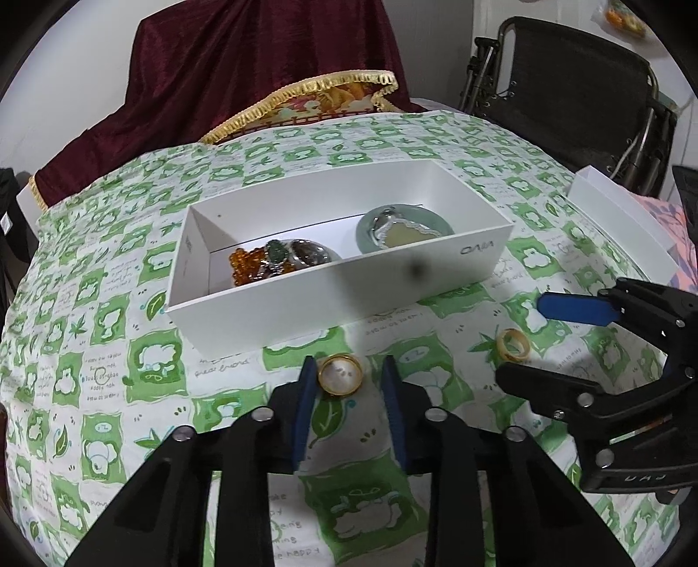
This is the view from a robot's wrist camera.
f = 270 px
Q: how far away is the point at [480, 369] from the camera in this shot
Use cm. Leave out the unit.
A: 12.4
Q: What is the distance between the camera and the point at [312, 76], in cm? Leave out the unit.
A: 32.3
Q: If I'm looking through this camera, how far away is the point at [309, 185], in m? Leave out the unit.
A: 0.173
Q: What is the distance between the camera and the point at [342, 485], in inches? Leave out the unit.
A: 3.6
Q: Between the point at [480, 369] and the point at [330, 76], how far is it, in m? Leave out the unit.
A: 0.458
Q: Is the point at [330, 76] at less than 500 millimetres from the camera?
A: yes
